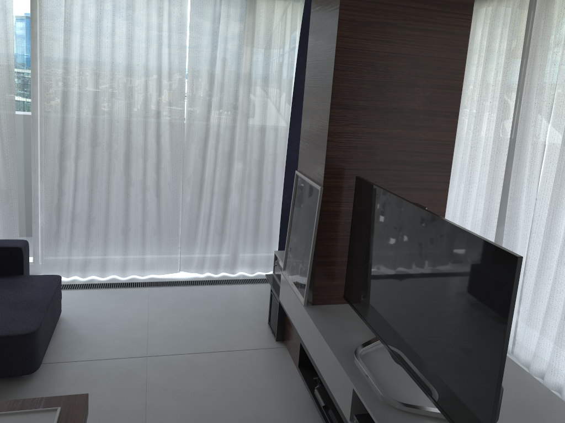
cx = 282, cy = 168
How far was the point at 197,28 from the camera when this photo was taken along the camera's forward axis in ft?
13.1

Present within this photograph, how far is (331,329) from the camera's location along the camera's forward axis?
2.55 meters

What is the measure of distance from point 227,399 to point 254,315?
40.1 inches

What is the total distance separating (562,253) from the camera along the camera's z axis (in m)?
2.95

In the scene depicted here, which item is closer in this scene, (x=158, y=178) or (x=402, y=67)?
(x=402, y=67)

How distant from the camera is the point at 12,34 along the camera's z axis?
3.71 m

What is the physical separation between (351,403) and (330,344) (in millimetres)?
338

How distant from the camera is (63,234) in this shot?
4.02 metres

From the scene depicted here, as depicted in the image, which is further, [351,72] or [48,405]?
[351,72]

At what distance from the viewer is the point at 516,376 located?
224 centimetres

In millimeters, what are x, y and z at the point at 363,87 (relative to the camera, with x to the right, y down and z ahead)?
(442, -439, 2645)

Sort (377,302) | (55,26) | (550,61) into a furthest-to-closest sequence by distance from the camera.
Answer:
(55,26), (550,61), (377,302)

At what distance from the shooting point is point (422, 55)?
270cm

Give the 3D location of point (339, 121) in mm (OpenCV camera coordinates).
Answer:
(310, -251, 2646)

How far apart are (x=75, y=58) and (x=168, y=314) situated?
212 cm

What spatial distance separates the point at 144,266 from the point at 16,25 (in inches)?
86.3

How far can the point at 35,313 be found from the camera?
9.52 ft

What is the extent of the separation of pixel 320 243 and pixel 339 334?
50cm

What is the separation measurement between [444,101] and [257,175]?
196 cm

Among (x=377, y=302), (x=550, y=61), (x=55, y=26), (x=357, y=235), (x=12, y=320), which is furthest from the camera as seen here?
(x=55, y=26)

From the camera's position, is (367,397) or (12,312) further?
(12,312)

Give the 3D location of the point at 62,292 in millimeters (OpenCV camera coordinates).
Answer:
(-1732, 983, 3838)

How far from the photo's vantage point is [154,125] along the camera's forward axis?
4.04 metres
